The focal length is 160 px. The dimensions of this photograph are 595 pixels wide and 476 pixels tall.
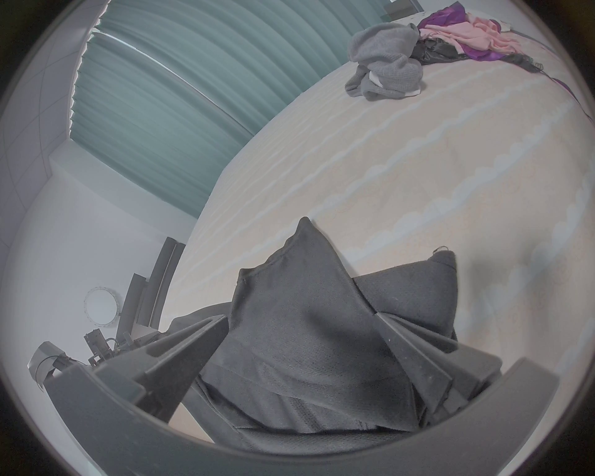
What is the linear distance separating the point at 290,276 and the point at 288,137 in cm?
41.9

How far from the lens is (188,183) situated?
1.772 meters

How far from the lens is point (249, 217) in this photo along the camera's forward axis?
0.325 meters

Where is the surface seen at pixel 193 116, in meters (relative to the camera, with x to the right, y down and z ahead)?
(-0.991, -1.150, 1.139)

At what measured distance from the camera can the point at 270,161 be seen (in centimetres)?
42.3

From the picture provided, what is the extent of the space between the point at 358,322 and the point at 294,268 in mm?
87

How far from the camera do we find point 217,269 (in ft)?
1.060

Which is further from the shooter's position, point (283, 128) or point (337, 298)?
point (283, 128)

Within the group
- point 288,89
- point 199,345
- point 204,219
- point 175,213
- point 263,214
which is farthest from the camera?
point 175,213

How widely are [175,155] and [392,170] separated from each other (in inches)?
84.74

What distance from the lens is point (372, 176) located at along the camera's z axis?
6.28 inches

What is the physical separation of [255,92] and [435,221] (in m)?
1.569

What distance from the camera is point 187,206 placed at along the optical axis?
2092 millimetres

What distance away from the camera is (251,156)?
0.644m

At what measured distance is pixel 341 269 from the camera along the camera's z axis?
5.12 inches

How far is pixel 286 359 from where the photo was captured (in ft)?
0.376

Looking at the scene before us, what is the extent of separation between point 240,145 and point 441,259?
1787 mm

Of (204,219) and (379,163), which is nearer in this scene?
(379,163)

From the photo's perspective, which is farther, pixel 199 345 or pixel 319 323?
pixel 319 323

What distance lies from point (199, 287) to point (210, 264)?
0.232ft

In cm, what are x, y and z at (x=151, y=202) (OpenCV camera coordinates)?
(-200.4, -48.3, 170.6)

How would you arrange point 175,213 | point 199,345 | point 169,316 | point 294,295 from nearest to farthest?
1. point 199,345
2. point 294,295
3. point 169,316
4. point 175,213

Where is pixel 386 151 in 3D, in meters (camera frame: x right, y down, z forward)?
(0.104, -0.100, 0.159)
